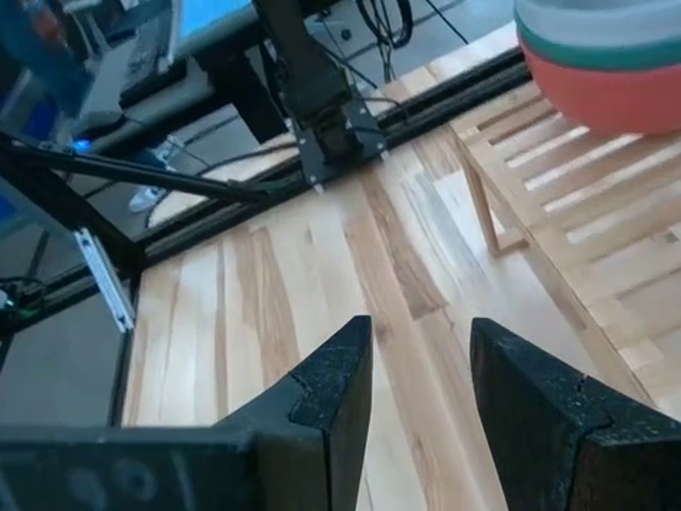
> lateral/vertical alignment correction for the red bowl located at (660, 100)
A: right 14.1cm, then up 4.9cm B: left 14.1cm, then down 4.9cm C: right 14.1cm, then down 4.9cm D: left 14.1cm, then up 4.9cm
A
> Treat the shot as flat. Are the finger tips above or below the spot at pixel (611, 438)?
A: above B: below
A
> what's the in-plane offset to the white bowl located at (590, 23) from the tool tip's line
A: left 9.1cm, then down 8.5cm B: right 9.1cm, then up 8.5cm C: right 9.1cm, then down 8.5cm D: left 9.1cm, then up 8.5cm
B
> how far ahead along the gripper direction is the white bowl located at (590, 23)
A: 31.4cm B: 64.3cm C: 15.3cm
C
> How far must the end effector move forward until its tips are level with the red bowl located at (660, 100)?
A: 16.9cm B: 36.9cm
A
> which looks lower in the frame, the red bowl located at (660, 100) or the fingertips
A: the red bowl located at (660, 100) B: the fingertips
B
